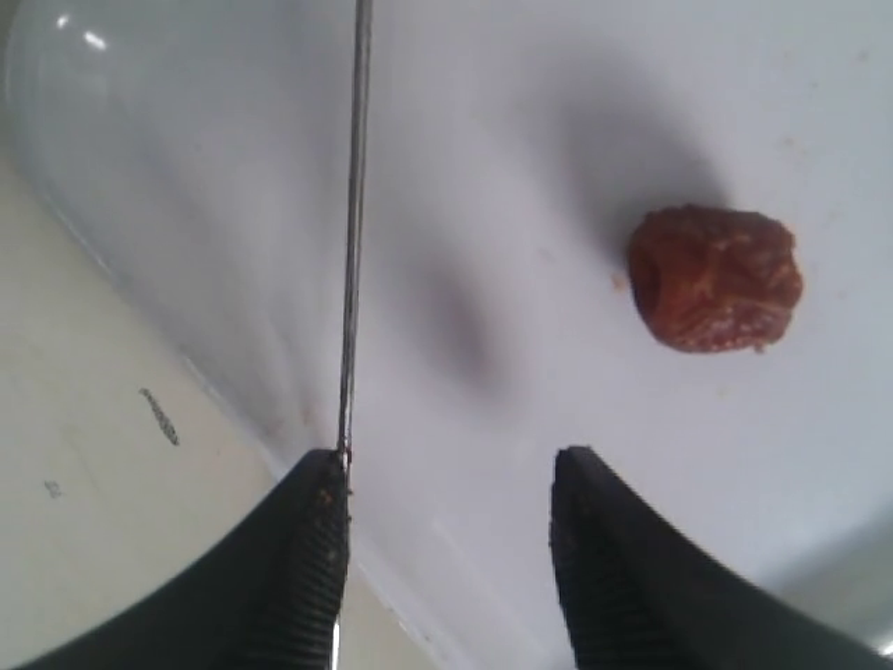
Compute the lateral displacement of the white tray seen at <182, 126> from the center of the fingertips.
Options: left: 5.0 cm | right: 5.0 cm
left: 5.0 cm

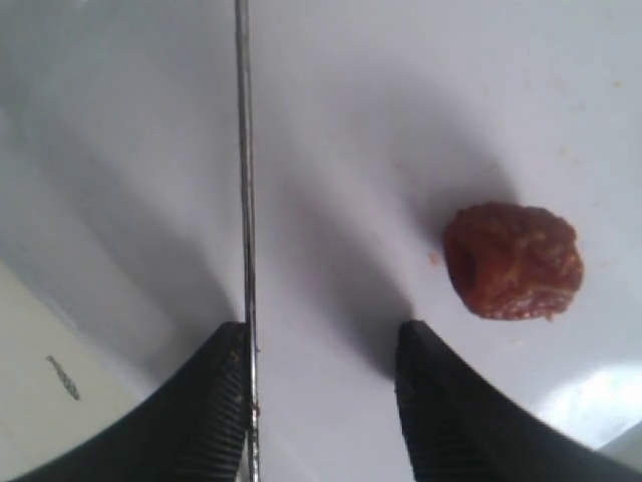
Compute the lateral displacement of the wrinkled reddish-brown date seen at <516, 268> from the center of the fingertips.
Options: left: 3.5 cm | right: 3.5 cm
right: 3.5 cm

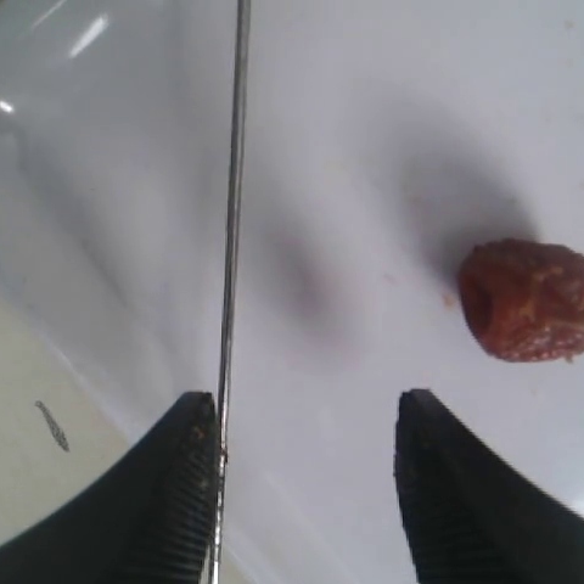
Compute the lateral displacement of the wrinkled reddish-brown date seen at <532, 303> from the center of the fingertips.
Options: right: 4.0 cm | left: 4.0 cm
right: 4.0 cm

